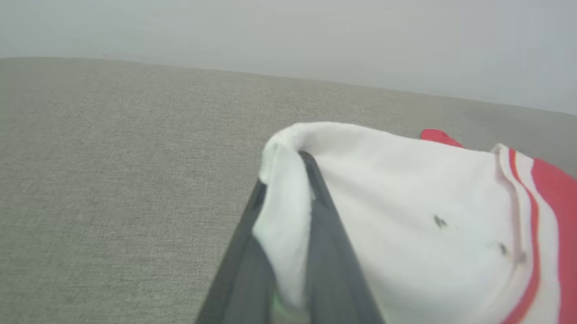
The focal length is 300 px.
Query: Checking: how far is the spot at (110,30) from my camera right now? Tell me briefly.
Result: Roughly 53.4 centimeters.
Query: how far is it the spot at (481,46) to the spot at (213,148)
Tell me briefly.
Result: I'd say 61.6 centimeters.
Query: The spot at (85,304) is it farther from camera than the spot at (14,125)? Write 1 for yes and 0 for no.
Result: 0
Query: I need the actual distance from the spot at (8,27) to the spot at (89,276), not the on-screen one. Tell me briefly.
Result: Looks like 60.3 centimeters.
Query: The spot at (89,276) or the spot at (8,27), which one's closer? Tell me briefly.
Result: The spot at (89,276) is closer to the camera.
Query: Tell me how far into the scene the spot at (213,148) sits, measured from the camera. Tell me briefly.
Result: I'd estimate 27.5 centimeters.
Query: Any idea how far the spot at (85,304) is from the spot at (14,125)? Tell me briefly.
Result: Close to 20.2 centimeters.
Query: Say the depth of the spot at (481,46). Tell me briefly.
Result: It's about 58.6 centimeters away.
